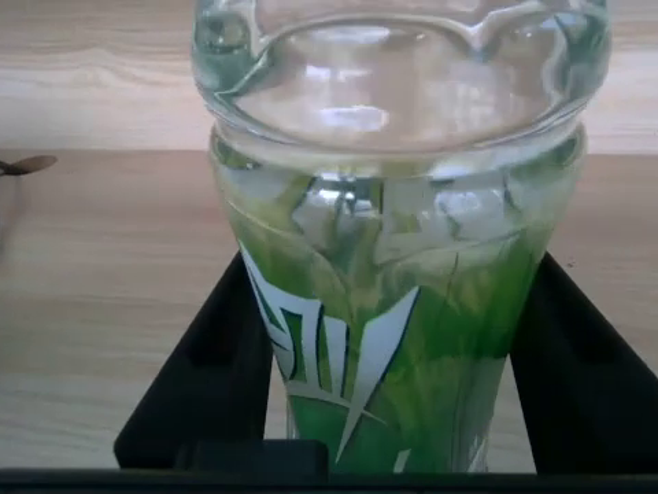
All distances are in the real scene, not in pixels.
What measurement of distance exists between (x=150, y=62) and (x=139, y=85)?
29 millimetres

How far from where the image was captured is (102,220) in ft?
1.16

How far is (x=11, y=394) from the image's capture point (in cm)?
22.1

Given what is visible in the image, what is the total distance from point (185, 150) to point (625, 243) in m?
0.39

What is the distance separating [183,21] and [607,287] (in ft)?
1.30

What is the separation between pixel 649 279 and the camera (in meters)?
0.23

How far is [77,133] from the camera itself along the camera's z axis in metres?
0.49

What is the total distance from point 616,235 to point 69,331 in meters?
0.33

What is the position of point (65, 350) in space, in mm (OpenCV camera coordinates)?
(-138, 54, 241)

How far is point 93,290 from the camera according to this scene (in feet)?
0.92

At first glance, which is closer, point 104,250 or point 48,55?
point 104,250

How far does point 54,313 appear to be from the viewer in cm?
26.8

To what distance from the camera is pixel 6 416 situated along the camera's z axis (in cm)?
21.1

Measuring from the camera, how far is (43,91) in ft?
1.56

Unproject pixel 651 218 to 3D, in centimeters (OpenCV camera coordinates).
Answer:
(21.0, -1.8, 27.9)

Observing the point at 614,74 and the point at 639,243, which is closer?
the point at 639,243

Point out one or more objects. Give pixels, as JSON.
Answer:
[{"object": "bottle", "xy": [399, 233]}]

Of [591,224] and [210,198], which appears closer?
[591,224]
